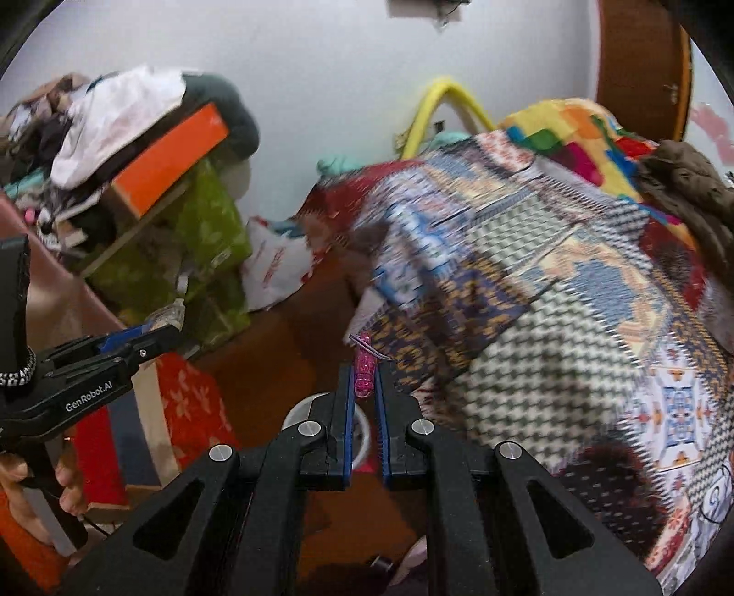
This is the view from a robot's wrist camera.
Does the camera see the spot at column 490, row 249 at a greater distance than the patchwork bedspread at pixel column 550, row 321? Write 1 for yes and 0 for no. 1
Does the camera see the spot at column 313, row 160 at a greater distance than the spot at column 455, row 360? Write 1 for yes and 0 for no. 1
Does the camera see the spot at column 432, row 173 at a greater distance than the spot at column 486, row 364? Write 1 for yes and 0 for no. 1
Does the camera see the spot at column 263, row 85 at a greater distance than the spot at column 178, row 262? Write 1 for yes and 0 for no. 1
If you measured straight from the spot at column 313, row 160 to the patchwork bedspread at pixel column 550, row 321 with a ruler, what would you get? around 42.1 inches
